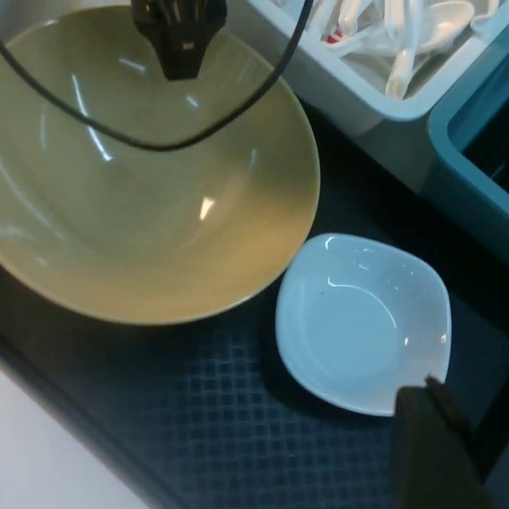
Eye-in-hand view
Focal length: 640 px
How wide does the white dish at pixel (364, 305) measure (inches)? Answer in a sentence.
I'd put it at 4.9 inches.
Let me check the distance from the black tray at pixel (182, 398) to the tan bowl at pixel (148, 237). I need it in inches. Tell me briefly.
Around 4.4 inches.
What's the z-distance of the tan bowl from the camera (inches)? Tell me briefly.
Roughly 17.5 inches from the viewpoint.
